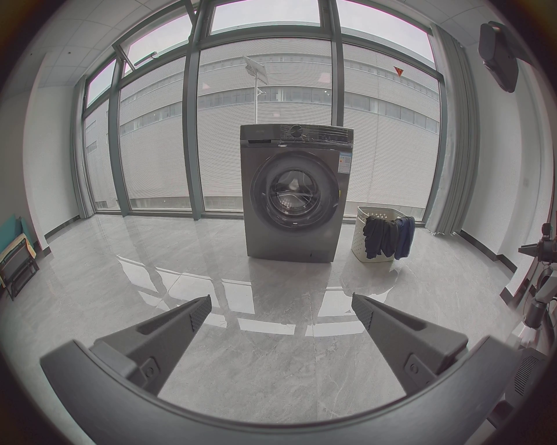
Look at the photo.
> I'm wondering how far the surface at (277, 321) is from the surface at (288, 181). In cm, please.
70.1 centimetres
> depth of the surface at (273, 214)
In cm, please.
86.1 centimetres
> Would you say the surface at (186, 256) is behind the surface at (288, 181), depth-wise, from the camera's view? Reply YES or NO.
YES
